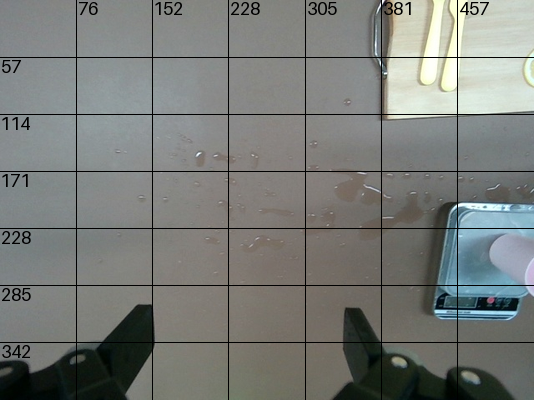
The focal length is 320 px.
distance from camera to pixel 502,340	58.1 centimetres.
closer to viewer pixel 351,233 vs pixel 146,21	Pixel 146,21.
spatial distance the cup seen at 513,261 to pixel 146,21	61.1 centimetres.
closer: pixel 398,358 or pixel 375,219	Pixel 398,358.
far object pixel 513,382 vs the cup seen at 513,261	Pixel 513,382.
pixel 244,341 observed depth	57.6 centimetres.
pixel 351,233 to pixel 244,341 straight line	27.1 centimetres.
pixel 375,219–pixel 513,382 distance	42.6 centimetres.
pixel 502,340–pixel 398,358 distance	64.0 centimetres.
